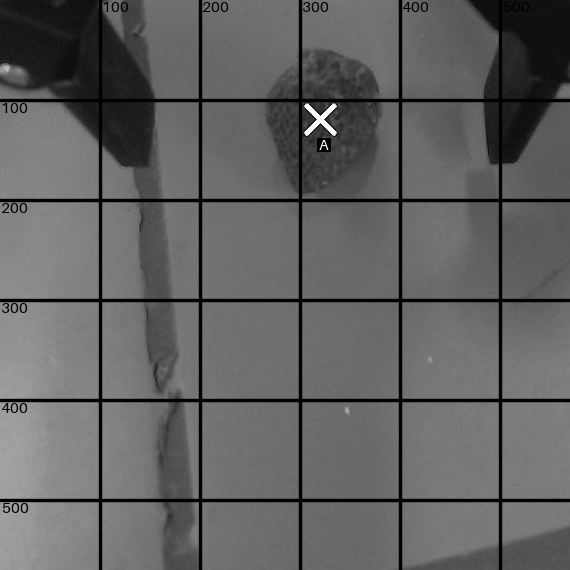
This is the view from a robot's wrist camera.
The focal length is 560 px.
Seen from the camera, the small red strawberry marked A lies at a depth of 15.1 centimeters.
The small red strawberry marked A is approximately 3.6 centimeters in width.
